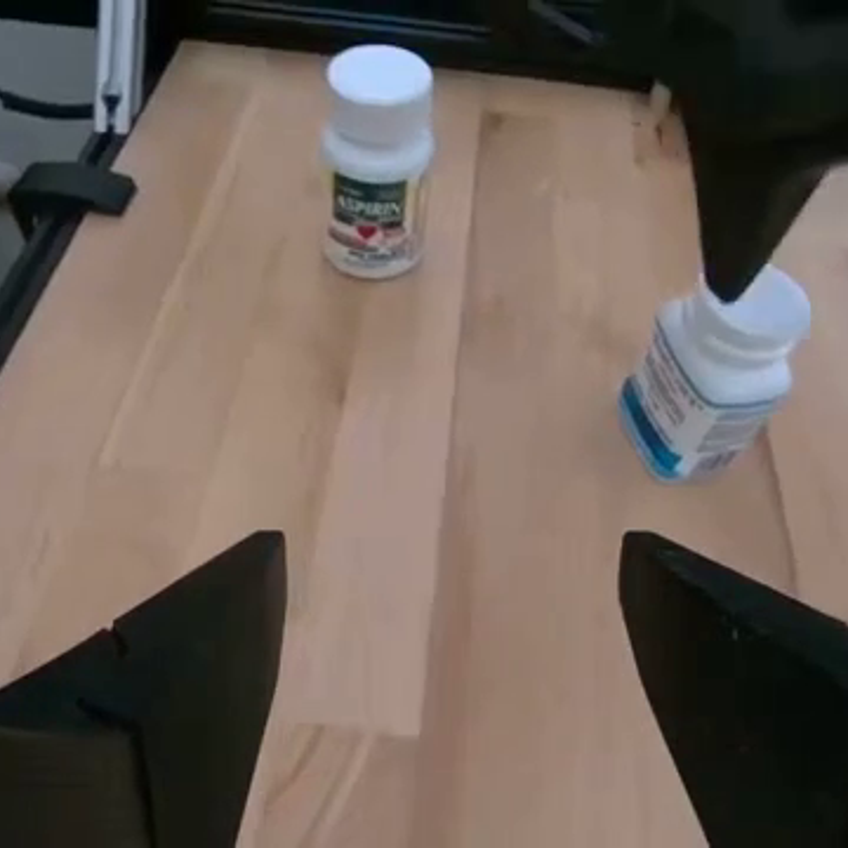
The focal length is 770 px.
Input: Ignoring the half of the frame that the white bottle near column 707, row 387 is in, which half remains to look at, left or right?
Options: left | right
Output: left
Input: Starting at the white bottle near column 707, row 387 in the picture, which direction, left or right, leads horizontally to the white cap near column 378, row 74?
Options: left | right
Output: left
Input: When handing tools across in bottom-to-top image order, which of the white bottle near column 707, row 387 or the white cap near column 378, row 74 passes over first?
Options: the white cap | the white bottle
Output: the white bottle
